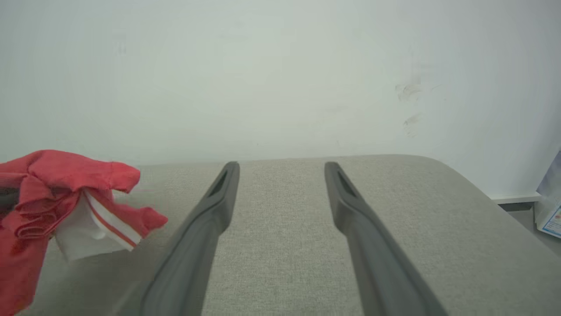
Question: Say whether the spot at column 507, row 80 is located less than 1 meter from the camera that shot this.
Answer: yes

Question: How far is the spot at column 448, row 20 to the spot at column 287, row 268?
Answer: 0.634 meters

Question: What's the range from the camera to the spot at column 103, row 297?
Answer: 0.220 meters

Question: What's the z-distance of the spot at column 287, row 268 from the camera?
Answer: 0.240 meters

Question: Estimate the camera's range to the spot at column 48, row 29.
Answer: 0.511 meters

Question: please estimate depth for the spot at column 448, row 20
Answer: 0.480 meters

Question: how about the spot at column 435, row 219, is it farther than 0.1 meters from the camera
Answer: yes

